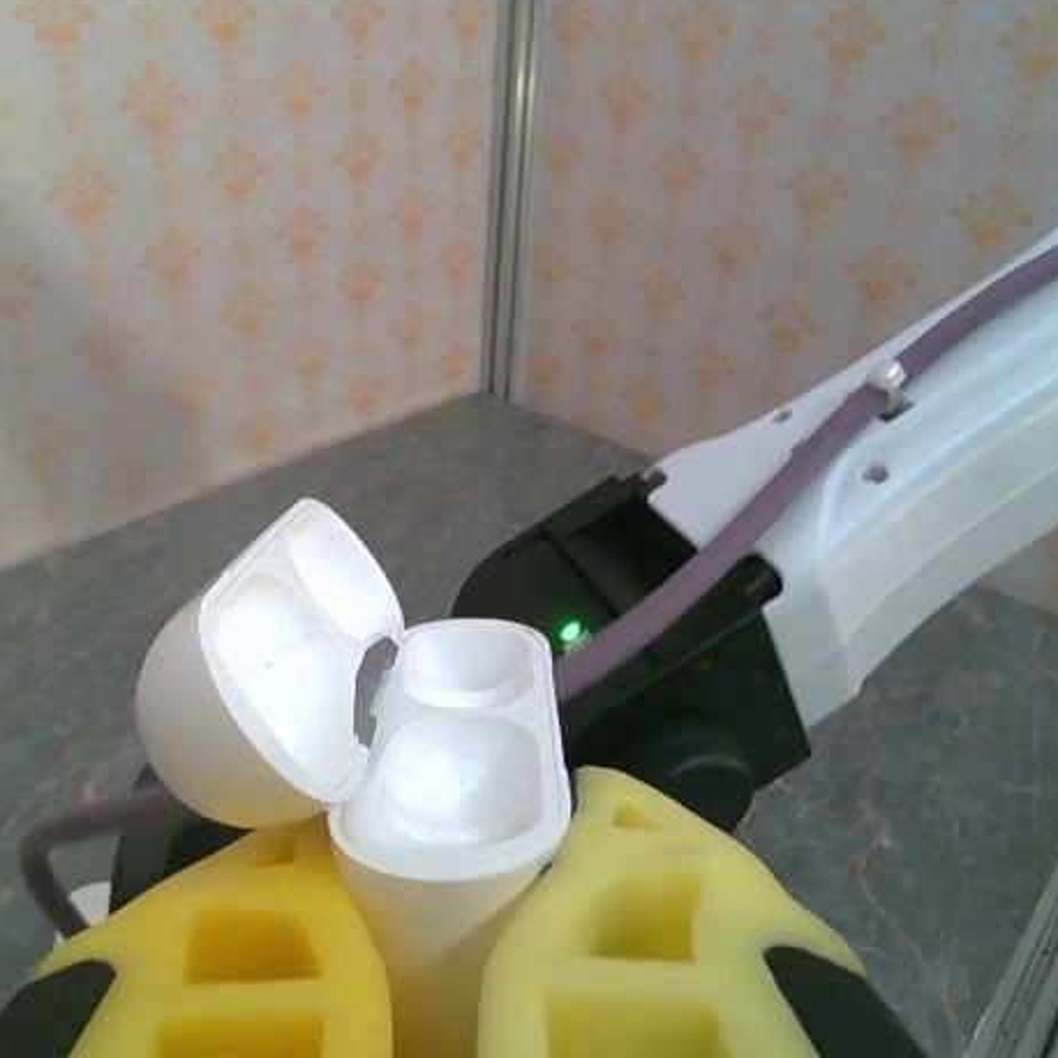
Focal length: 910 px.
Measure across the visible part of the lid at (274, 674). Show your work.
True size ≈ 2.2 cm
Edges: (200, 596), (364, 767)
Size in pixels = √((364 − 200)² + (767 − 596)²) = 237 px
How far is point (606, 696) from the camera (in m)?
0.191
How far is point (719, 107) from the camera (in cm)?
83.8
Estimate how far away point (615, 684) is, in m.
0.192
